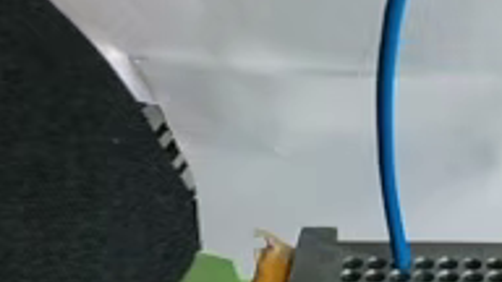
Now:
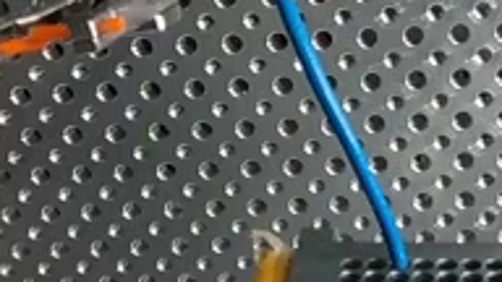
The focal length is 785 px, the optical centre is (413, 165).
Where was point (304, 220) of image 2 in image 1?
out of view
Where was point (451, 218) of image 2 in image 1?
out of view
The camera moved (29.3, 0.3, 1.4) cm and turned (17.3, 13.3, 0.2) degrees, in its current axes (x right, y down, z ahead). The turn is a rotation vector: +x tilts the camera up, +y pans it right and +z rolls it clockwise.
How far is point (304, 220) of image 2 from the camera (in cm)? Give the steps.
Same point in image 1: out of view, so can't triangulate
Depth by eye ≈ 37.9 cm
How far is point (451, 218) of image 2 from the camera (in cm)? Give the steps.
Same point in image 1: out of view, so can't triangulate
Depth by eye ≈ 38.0 cm
